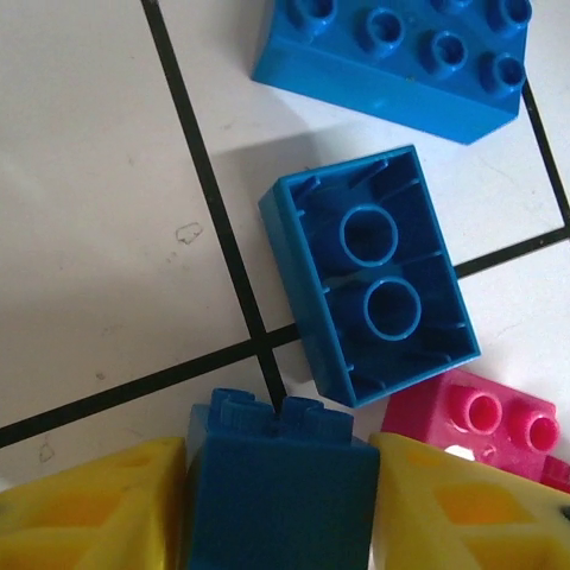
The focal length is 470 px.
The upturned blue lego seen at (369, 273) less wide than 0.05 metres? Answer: yep
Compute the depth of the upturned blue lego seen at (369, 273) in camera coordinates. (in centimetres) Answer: 10.2
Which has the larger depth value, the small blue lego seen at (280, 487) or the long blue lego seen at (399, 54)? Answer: long blue lego
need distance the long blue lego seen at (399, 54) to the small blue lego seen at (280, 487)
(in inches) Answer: 3.7
